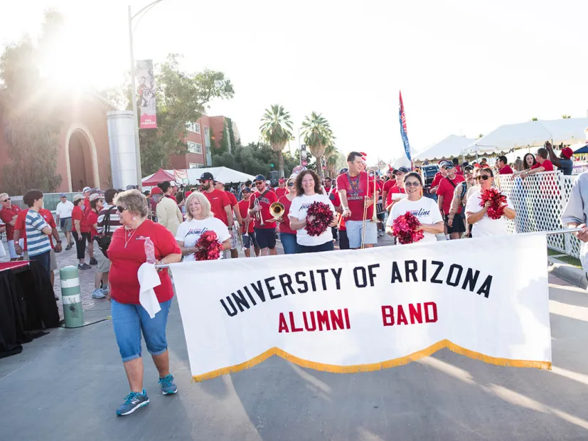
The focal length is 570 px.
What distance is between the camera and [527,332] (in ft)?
13.4

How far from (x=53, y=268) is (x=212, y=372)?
6348 mm

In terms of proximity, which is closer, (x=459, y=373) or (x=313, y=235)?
(x=459, y=373)

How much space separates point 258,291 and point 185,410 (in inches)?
55.5

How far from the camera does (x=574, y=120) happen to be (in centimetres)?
2382

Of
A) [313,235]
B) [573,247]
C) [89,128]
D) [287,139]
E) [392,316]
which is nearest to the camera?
[392,316]

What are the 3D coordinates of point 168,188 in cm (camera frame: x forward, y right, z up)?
(1125, -243, 63)

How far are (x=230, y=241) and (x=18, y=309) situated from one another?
3385 millimetres

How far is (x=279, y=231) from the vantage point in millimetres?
9058

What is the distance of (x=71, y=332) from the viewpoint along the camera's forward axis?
827 centimetres

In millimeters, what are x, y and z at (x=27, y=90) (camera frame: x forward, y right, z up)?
(36147, -16354, 7980)

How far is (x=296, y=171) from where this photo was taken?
8.91m

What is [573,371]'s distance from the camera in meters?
5.09

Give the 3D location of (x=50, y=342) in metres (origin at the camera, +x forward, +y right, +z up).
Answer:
(7.84, -3.25, -1.63)

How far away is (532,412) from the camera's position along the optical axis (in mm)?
4270

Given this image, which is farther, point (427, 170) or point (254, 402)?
point (427, 170)

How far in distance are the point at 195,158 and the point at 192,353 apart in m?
66.1

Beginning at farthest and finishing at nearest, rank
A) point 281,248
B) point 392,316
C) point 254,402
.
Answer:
point 281,248, point 254,402, point 392,316

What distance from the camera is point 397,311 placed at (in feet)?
13.7

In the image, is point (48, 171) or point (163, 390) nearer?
point (163, 390)

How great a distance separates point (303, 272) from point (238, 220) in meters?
7.88

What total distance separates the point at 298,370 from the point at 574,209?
9.97ft

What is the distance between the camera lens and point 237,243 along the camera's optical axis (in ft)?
60.4
